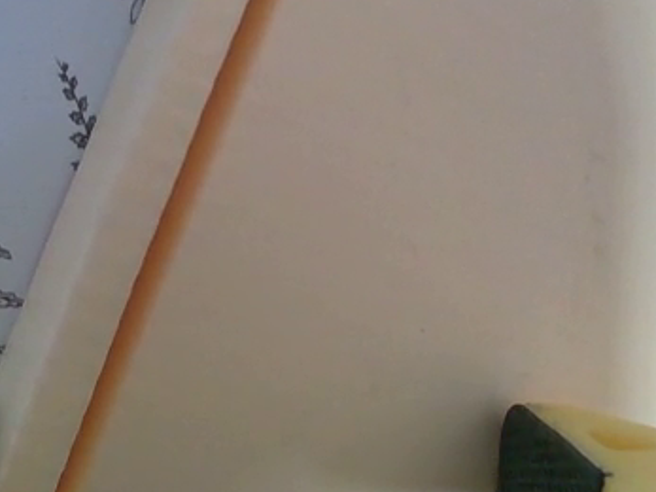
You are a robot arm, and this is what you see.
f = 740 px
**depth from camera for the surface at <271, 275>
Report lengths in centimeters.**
Its depth is about 9.2cm.

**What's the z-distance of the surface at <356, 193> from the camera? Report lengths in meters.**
It's roughly 0.096m from the lens.

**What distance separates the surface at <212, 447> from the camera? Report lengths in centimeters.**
The camera is 9.2cm from the surface at <212, 447>.

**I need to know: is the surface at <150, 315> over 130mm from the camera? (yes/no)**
no

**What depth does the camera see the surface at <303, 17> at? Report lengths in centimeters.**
Somewhere near 8.7cm.

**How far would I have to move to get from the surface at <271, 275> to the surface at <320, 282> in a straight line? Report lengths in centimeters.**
Around 0.7cm.

